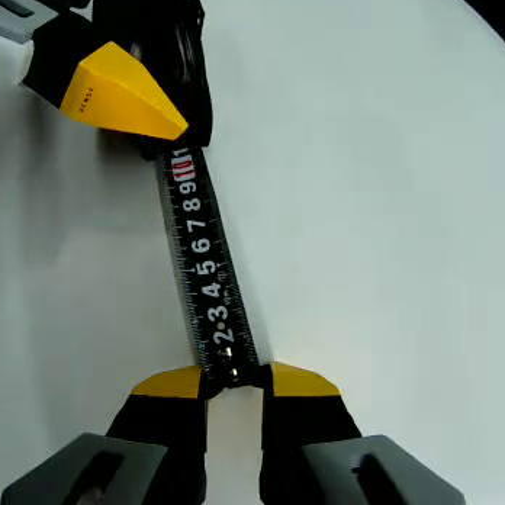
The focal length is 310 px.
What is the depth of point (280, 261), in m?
0.144
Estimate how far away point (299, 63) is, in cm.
18.6
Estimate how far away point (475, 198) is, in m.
0.151
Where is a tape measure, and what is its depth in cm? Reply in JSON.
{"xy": [211, 296], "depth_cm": 11.6}
